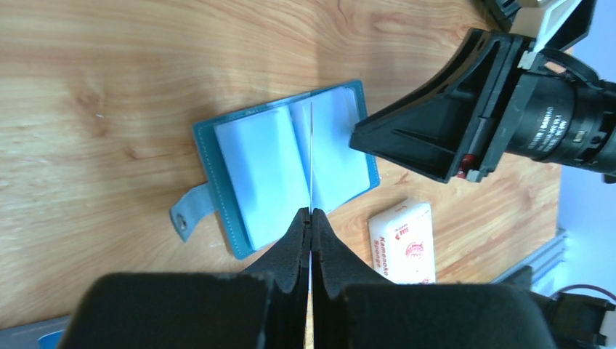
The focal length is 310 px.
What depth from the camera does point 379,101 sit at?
0.308 metres

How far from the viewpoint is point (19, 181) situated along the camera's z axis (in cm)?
16.1

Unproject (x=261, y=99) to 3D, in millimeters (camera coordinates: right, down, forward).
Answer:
(-39, -58, 236)

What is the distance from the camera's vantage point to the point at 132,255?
0.196m

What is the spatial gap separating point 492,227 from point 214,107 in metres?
0.461

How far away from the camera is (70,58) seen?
0.167 metres

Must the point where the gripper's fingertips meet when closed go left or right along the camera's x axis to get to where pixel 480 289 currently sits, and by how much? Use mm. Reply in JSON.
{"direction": "right", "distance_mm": 19}

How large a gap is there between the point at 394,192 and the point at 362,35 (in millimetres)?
160

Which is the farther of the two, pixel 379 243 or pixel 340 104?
pixel 379 243

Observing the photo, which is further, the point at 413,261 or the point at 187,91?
the point at 413,261

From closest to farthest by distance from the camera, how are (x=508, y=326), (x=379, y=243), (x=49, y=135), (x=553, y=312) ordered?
1. (x=508, y=326)
2. (x=49, y=135)
3. (x=379, y=243)
4. (x=553, y=312)

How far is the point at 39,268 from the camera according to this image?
170 mm

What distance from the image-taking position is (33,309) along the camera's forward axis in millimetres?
171

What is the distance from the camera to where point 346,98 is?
0.272 metres

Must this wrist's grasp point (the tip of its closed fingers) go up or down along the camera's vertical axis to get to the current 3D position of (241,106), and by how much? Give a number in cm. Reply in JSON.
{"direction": "up", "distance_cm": 6.9}

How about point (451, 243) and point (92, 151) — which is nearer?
point (92, 151)

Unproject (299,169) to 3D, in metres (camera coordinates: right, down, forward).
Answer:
(-0.011, -0.007, 0.249)

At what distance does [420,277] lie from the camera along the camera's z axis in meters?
0.336

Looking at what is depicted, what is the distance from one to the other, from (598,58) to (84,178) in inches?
33.11

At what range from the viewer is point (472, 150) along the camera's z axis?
21.6 centimetres

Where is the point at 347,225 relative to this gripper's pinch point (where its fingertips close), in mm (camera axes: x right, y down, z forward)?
(34, 28, 154)

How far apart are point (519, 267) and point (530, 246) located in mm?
57

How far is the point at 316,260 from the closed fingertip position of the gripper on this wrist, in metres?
0.063

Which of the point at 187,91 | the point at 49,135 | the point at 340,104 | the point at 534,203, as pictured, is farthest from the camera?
the point at 534,203

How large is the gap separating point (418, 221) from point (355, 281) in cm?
26.4

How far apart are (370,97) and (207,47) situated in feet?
0.513

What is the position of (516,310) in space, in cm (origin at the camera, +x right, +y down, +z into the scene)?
(2.1, 1.3, 3.1)
